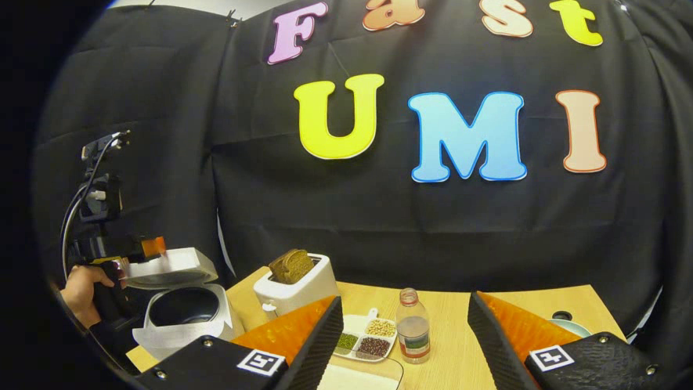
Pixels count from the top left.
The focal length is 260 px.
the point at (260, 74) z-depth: 85.6 cm
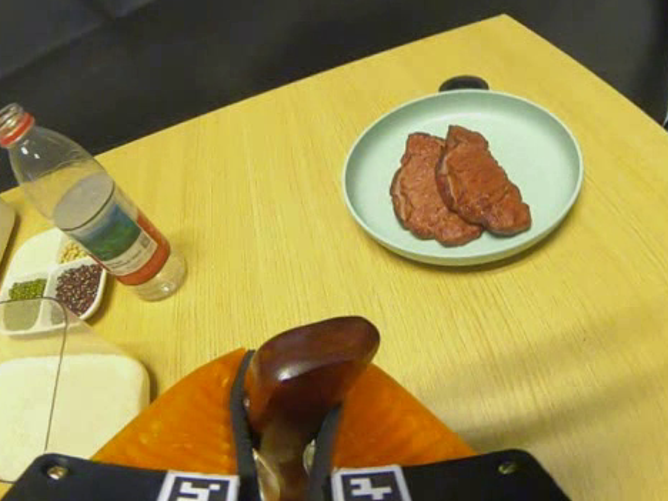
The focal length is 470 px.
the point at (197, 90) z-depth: 64.4 cm
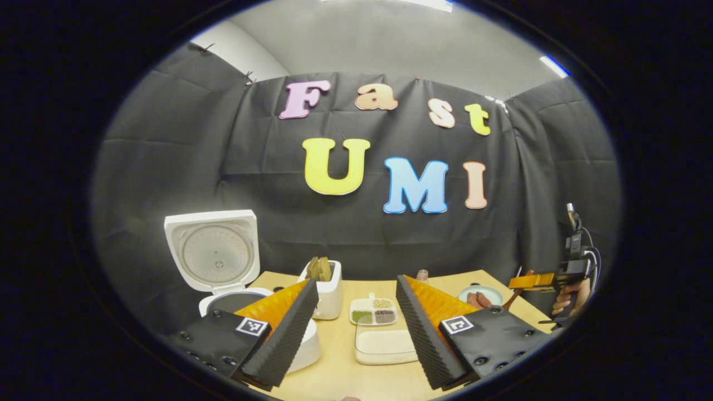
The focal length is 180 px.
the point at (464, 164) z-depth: 91.8 cm
